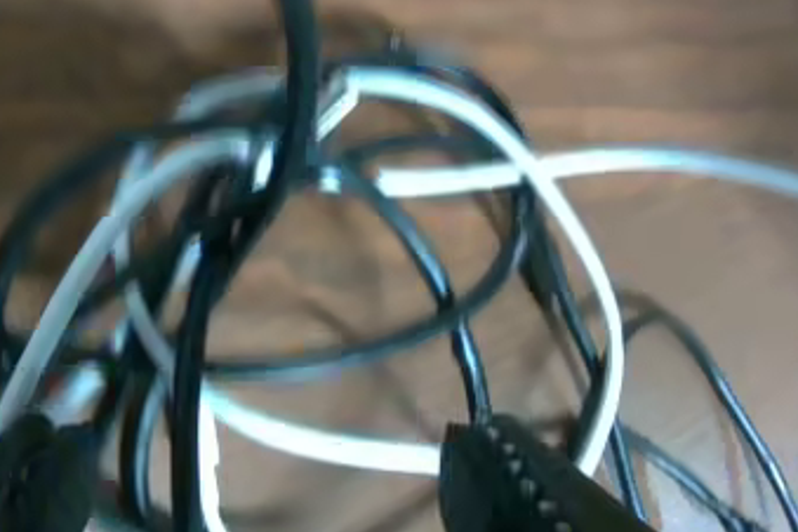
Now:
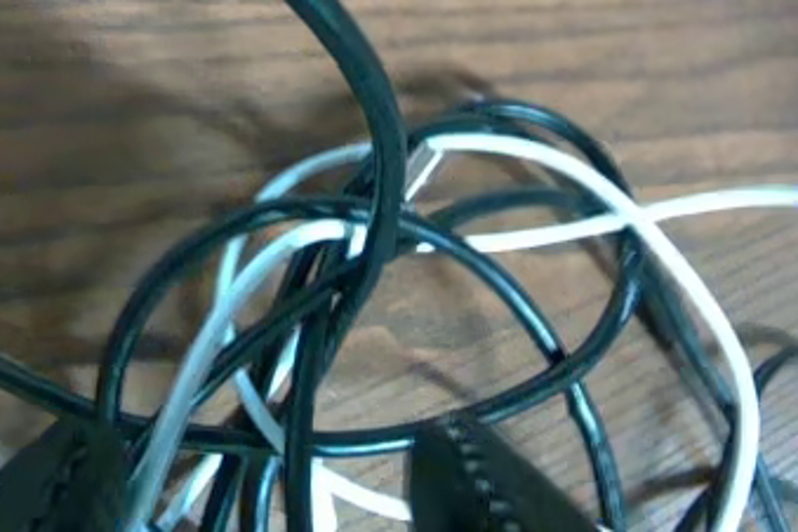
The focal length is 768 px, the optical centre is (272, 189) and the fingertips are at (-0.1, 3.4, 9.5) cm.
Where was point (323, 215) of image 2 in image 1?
[230, 137]
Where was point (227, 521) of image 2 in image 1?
[109, 445]
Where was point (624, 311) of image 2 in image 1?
[512, 265]
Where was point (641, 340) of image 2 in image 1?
[520, 293]
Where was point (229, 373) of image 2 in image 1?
[120, 295]
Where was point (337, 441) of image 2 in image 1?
[227, 370]
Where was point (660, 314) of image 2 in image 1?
[541, 269]
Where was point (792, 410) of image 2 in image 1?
[644, 369]
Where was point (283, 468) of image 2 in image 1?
[170, 394]
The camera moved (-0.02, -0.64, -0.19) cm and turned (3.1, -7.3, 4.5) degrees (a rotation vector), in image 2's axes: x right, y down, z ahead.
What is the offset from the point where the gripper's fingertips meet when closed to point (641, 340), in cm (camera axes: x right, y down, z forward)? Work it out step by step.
Match in image 1: (520, 293)
Lens distortion: small
With the camera's turn undone = (520, 293) rotated by (-3.1, 7.3, -4.5) degrees = (646, 317)
Disparity in y = 317 − 340 = -23 px
Pixels from centre = 317 − 189 = 128 px
Depth = (focal length × move down − pixels from centre × move ahead) ÷ disparity = (768 × (-0.64) − 128 × (-0.19)) ÷ (-23) = (-491.52 − (-24.32)) ÷ (-23) = -467.2 ÷ (-23) = 20.3 cm
Right of the camera = (x − centre x) × depth ÷ focal length = (641 − 272) × 20.3 ÷ 768 = 9.8 cm
Down from the camera = (y − centre y) × depth ÷ focal length = (340 − 189) × 20.3 ÷ 768 = 4.0 cm
Offset = (right, down, depth) − fingertips = (9.8, 4.0, 20.3) − (-0.1, 3.4, 9.5) = (9.9, 0.6, 10.8) cm
If I closed now, would that point be between the fingertips? no
